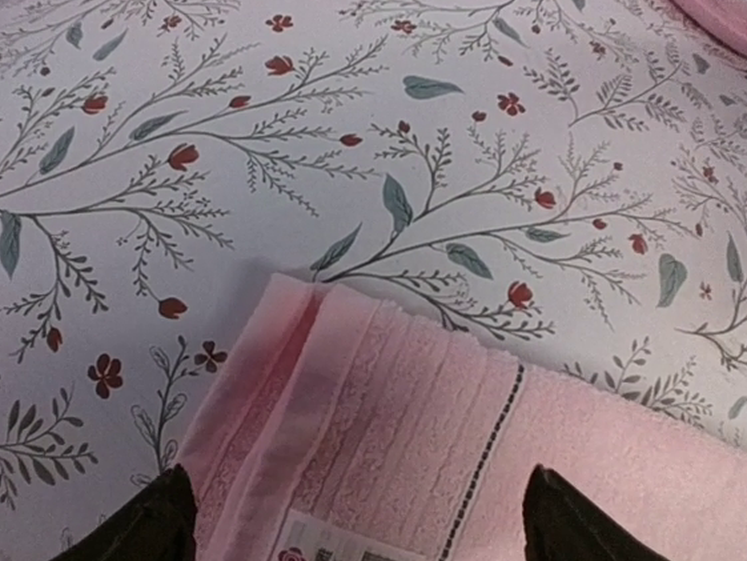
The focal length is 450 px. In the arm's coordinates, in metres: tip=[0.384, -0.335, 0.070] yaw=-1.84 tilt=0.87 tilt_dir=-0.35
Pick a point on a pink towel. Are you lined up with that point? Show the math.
Pink towel: pixel (364, 447)
Going straight down, the gripper lands at: (346, 484)
Error right in the picture ~ 0.006 m
Error up in the picture ~ 0.013 m
Picture right, in the arm's axes = (cos(yaw), sin(yaw)) = (cos(-1.84), sin(-1.84)) = (-0.266, -0.964)
Picture up, in the arm's axes = (-sin(yaw), cos(yaw)) = (0.964, -0.266)
Move = error right * picture right + error up * picture up = 0.006 * (-0.266, -0.964) + 0.013 * (0.964, -0.266) = (0.011, -0.009) m
Target = tip + move = (0.384, -0.335) + (0.011, -0.009) = (0.395, -0.344) m
Length of the move = sqrt(0.011**2 + (-0.009)**2) = 0.014 m
Lined up (within 0.02 m)? 0.014 < 0.02, so yes
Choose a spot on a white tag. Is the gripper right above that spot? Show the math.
White tag: pixel (318, 559)
Going straight down, the gripper lands at: (346, 484)
Error right in the picture ~ -0.009 m
Error up in the picture ~ -0.026 m
Picture right, in the arm's axes = (cos(yaw), sin(yaw)) = (cos(-1.84), sin(-1.84)) = (-0.266, -0.964)
Picture up, in the arm's axes = (-sin(yaw), cos(yaw)) = (0.964, -0.266)
Move = error right * picture right + error up * picture up = -0.009 * (-0.266, -0.964) + (-0.026) * (0.964, -0.266) = (-0.023, 0.016) m
Target = tip + move = (0.384, -0.335) + (-0.023, 0.016) = (0.361, -0.319) m
Length of the move = sqrt((-0.023)**2 + 0.016**2) = 0.028 m
Lined up (within 0.02 m)? 0.028 >= 0.02, so no
